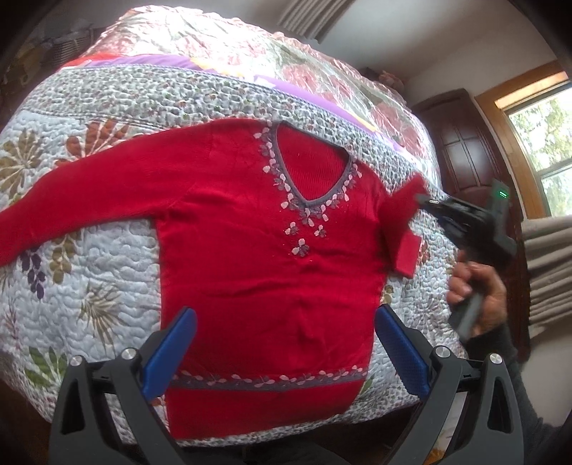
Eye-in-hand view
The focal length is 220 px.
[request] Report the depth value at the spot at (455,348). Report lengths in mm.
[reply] 499 millimetres
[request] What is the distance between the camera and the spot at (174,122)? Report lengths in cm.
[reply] 29.0 centimetres
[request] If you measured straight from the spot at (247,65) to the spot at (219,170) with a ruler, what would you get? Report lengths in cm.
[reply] 71.1 centimetres
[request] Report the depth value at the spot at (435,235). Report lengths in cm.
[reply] 55.2 centimetres
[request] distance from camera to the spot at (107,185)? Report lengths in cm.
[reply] 23.0 centimetres
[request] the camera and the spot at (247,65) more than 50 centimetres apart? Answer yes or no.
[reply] yes
